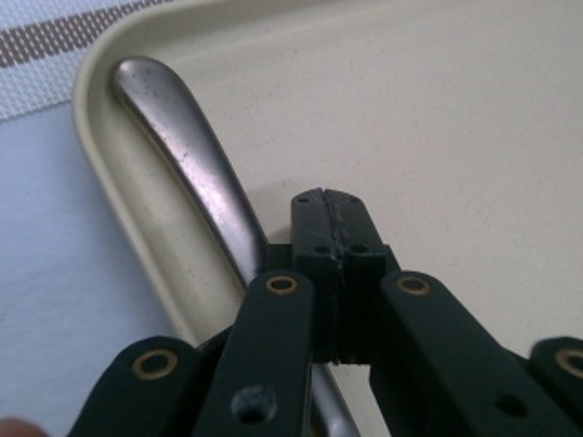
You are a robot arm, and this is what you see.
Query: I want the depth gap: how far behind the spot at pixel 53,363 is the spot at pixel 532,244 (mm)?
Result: 55 millimetres
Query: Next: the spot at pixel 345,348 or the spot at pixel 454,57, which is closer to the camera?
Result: The spot at pixel 345,348
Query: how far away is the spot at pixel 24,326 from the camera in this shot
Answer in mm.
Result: 87 millimetres
